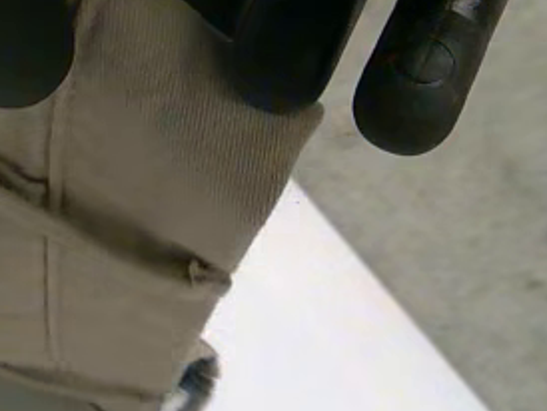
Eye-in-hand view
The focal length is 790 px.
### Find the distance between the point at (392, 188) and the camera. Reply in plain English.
74.5 centimeters.

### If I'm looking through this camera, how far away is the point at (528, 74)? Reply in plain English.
Looks like 68.1 centimeters.

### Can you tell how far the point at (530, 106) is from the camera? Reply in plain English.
Estimated at 68.6 centimeters.

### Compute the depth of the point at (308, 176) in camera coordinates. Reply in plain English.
77.1 centimeters or so.

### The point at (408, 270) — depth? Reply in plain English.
About 75.7 centimeters.

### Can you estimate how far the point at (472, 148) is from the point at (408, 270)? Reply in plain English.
Straight line: 12.8 centimeters.

